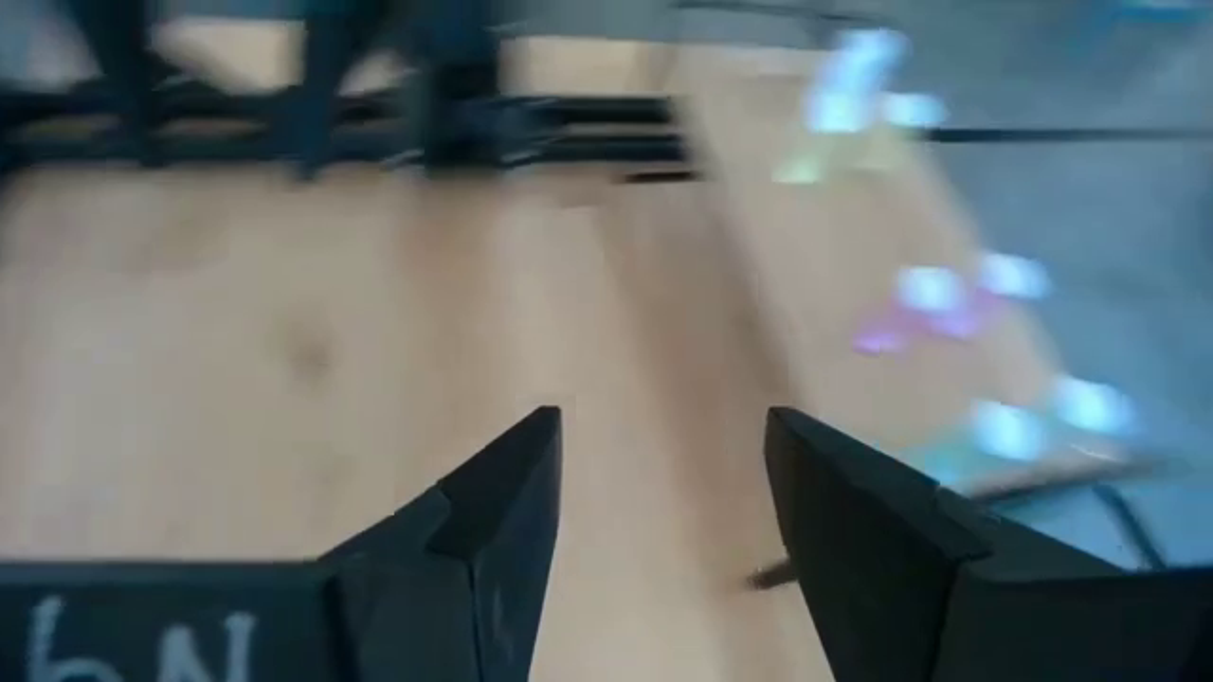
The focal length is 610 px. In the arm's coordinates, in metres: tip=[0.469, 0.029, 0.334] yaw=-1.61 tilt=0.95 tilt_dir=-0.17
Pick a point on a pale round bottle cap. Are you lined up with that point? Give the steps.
Pale round bottle cap: pixel (1009, 429)
Where the gripper would land if lowered vertically: (530, 652)
Offset right in the image ≈ 0.219 m
Offset up in the image ≈ 0.083 m
Image right, in the arm's axes = (cos(yaw), sin(yaw)) = (cos(-1.61), sin(-1.61)) = (-0.039, -0.999)
Image up, in the arm's axes = (-sin(yaw), cos(yaw)) = (0.999, -0.039)
Move = offset right × image right + offset up × image up = 0.219 × (-0.039, -0.999) + 0.083 × (0.999, -0.039) = (0.074, -0.222) m
Goal = tip + move = (0.469, 0.029) + (0.074, -0.222) = (0.543, -0.193) m
Distance to move = √(0.074² + (-0.222)²) = 0.234 m
Lined up (within 0.02 m)? 0.234 ≥ 0.02, so no
